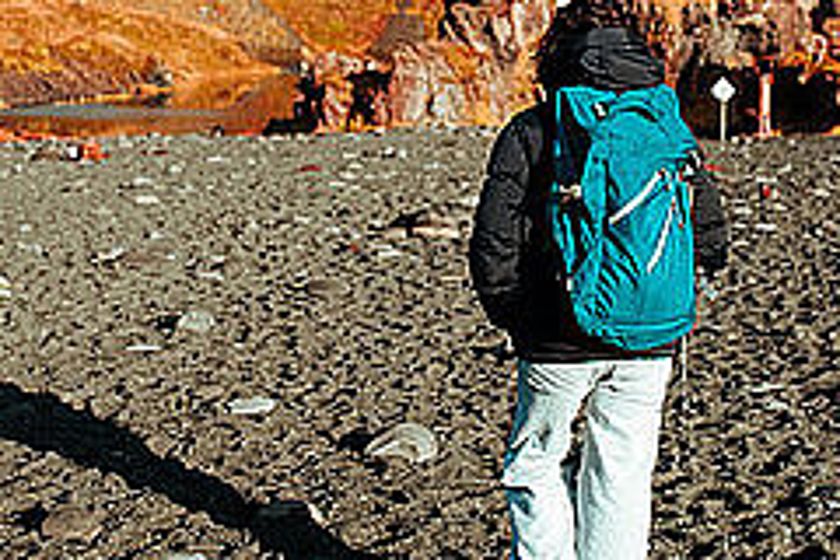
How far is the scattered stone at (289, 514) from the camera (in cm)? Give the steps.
Opposite edges: (259, 510), (325, 520)
Real size ≈ 37.3 cm
Size in the image = √((325 − 259)² + (520 − 510)²) = 67 px
Focal length ≈ 1230 px
Distance = focal length × real size ÷ size in the image = 1230 × 37.3 ÷ 67 = 684.8 cm
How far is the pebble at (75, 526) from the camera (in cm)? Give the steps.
Opposite edges: (40, 522), (102, 527)
Real size ≈ 33.8 cm
Size in the image = √((102 − 40)² + (527 − 522)²) = 62 px
Distance = focal length × real size ÷ size in the image = 1230 × 33.8 ÷ 62 = 670.5 cm
